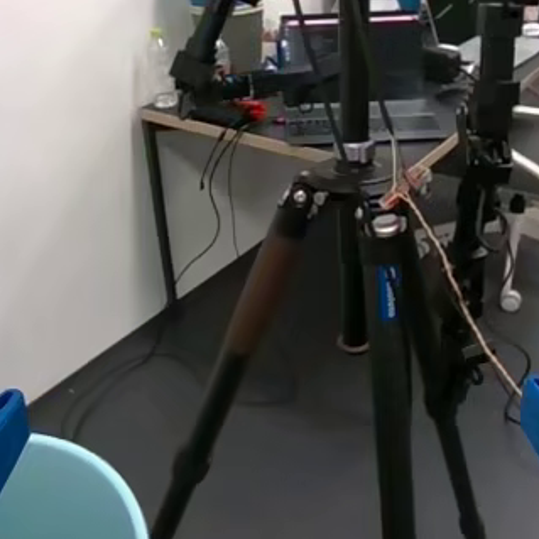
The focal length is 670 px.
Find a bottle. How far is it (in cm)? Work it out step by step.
Location: (154, 58)
Opposite edges: (153, 29), (167, 107)
Span in the image = √((167 − 153)² + (107 − 29)²) = 79 px
Physical span ≈ 20.7 cm
Distance = focal length × physical span / span in the image = 670 × 20.7 / 79 = 175.6 cm
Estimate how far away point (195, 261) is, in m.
2.146
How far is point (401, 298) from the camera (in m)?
0.711
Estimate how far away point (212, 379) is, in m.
0.852
